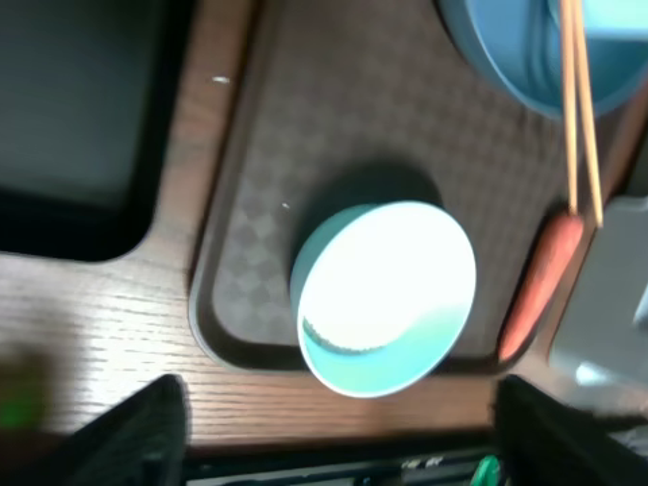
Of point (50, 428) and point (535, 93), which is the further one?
point (535, 93)

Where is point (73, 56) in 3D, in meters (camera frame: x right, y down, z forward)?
(-0.110, -0.082, 0.195)

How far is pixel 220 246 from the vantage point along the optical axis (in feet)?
0.810

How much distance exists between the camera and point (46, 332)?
224 mm

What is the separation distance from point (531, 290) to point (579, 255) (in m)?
0.085

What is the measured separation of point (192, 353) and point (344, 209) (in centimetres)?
12.5

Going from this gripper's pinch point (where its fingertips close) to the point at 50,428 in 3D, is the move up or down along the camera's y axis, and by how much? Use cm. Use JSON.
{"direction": "down", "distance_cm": 6.7}

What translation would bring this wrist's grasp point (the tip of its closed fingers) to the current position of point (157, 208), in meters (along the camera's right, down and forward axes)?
(-0.086, -0.051, 0.129)

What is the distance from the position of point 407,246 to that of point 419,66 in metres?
0.114

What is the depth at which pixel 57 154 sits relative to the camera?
0.203 metres

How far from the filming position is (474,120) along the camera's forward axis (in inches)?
11.67

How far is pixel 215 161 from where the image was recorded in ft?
0.769

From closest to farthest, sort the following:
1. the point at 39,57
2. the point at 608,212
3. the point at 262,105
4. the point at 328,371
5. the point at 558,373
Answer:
the point at 39,57
the point at 262,105
the point at 328,371
the point at 608,212
the point at 558,373

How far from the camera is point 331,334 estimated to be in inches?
11.14

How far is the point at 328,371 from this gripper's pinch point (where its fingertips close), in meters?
0.171

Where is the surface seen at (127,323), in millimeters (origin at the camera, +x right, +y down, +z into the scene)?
(-107, 44, 241)

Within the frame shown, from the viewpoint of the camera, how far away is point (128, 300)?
23.7 cm

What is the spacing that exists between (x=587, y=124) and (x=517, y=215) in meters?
0.092

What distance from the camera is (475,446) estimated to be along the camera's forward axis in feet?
1.263

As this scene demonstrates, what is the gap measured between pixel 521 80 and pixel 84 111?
0.266 metres

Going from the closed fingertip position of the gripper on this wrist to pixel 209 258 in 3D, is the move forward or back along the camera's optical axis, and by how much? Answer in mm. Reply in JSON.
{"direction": "forward", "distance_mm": 149}

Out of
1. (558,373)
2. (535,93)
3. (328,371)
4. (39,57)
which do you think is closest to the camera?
(39,57)

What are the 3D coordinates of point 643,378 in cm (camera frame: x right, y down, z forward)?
(26.0, 11.0, 34.5)

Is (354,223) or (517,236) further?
(517,236)

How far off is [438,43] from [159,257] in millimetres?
208

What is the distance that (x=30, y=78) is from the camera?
191 mm

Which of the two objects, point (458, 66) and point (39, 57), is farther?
point (458, 66)
